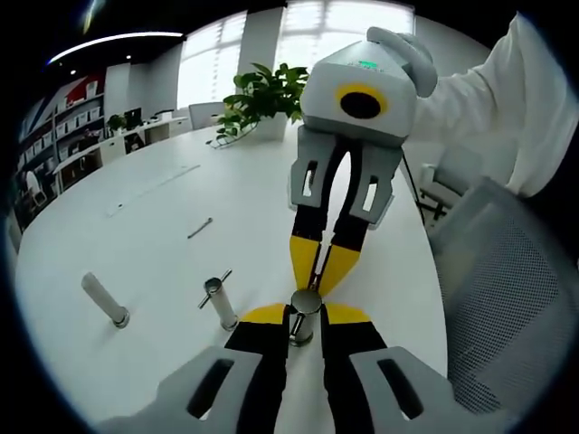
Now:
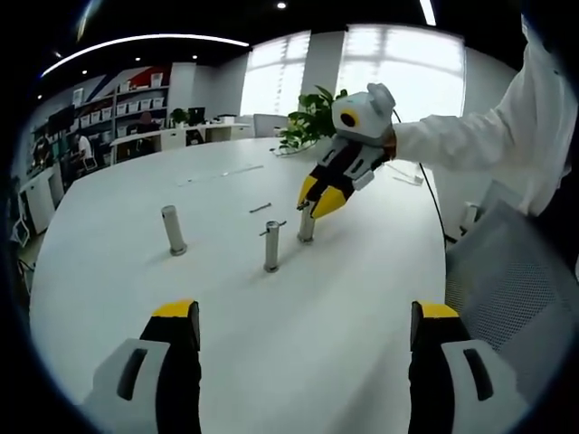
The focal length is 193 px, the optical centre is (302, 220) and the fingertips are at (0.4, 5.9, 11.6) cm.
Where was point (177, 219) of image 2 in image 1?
[103, 288]
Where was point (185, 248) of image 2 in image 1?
[127, 315]
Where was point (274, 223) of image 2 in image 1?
[215, 285]
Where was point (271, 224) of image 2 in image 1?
[212, 288]
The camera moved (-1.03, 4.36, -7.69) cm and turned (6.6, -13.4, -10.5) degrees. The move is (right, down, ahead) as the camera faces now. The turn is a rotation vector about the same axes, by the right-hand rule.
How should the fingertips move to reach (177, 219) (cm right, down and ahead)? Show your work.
In image 1: (103, 288)
Lens distortion: too large to triangulate
Depth ~ 20.6 cm
Right of the camera ~ -15.8 cm
Down from the camera ~ -0.1 cm
From the fingertips = (right, down, depth) - fingertips = (-15.8, -0.1, 20.6) - (0.4, 5.9, 11.6) = (-16.2, -6.0, 9.0) cm
Is that point where the fingertips would close? no
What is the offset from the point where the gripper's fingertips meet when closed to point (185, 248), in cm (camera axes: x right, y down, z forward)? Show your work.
In image 1: (127, 315)
Lens distortion: too large to triangulate
Depth ~ 22.7 cm
Right of the camera ~ -16.0 cm
Down from the camera ~ 3.7 cm
From the fingertips = (right, down, depth) - fingertips = (-16.0, 3.7, 22.7) - (0.4, 5.9, 11.6) = (-16.4, -2.2, 11.1) cm
Is that point where the fingertips would close? no
